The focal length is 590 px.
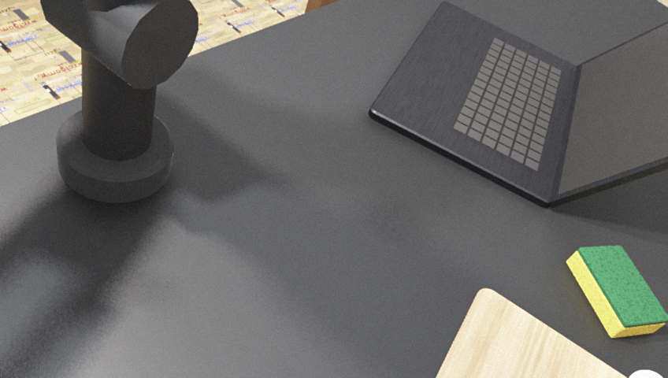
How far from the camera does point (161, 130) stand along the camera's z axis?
1.774 feet

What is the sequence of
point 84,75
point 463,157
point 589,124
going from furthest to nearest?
point 589,124 > point 463,157 > point 84,75

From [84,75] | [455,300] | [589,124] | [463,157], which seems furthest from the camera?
[589,124]

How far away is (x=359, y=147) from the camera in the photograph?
65.9cm

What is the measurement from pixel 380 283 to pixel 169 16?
28.9cm

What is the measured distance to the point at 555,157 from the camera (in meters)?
0.737

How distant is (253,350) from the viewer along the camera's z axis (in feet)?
1.516

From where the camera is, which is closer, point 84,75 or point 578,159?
point 84,75

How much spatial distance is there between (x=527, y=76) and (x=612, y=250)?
31.8 centimetres

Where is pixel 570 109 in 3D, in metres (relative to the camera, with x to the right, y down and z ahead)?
(0.326, -0.110, 0.819)

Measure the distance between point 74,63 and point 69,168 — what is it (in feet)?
5.117

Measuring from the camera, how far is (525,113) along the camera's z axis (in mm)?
782

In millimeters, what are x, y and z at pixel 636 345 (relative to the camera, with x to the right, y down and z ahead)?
(296, 153, 582)

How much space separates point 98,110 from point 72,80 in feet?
4.990

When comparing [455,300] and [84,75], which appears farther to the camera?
[455,300]

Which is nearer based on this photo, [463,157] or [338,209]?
[338,209]

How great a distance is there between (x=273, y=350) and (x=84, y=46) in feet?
0.870

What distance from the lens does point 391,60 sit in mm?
798

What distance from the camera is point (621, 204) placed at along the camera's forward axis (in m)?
0.732

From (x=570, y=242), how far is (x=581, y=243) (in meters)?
0.015

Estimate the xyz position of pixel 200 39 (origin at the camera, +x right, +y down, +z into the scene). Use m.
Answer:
(-0.483, -0.540, 2.150)

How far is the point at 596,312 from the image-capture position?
0.592 metres

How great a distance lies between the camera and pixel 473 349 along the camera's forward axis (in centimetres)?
52.1
